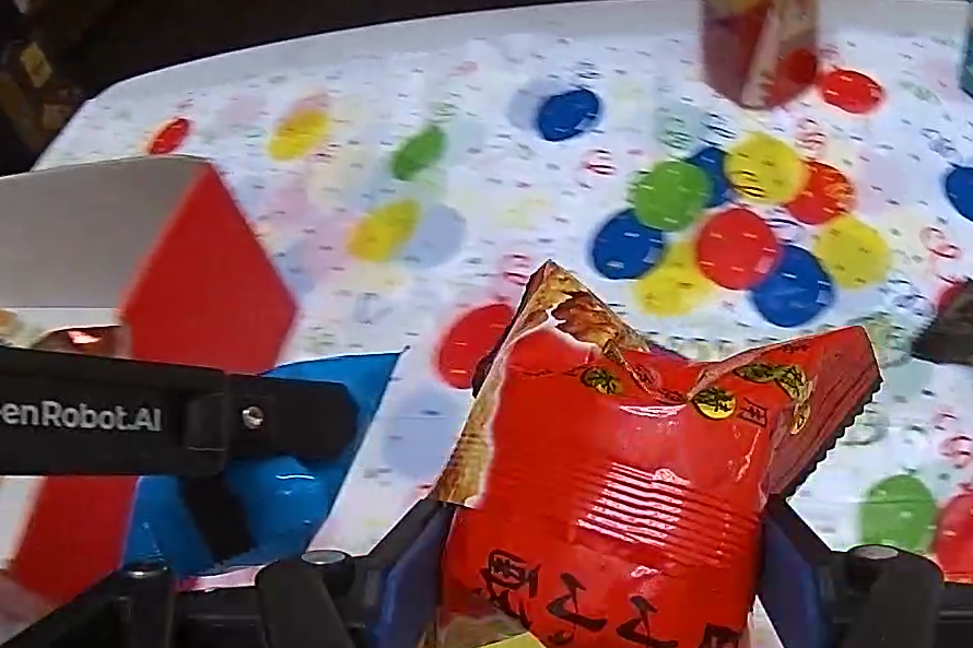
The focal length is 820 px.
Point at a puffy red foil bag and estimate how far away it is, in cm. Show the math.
Location: (610, 471)
Edge pixels: (466, 424), (758, 536)
Apparent size = √((758 − 466)² + (536 − 424)²) = 313 px
Actual size ≈ 5.0 cm
Depth = focal length × actual size ÷ apparent size = 820 × 5.0 ÷ 313 = 13.1 cm
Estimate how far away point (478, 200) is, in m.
0.453
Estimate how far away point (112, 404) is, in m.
0.112
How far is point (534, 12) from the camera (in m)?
0.580
